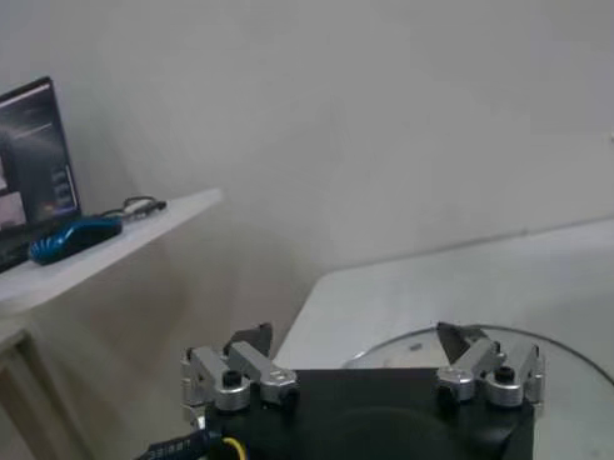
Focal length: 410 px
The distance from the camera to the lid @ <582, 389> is 32 cm.
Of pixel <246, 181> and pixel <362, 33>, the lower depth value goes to pixel <362, 33>.
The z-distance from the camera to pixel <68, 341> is 101 cm.
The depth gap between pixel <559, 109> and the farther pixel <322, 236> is 17 cm.
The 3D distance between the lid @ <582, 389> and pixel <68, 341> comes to 106 cm.
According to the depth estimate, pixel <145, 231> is 48 cm from the camera.
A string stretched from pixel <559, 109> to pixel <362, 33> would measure 31 cm.
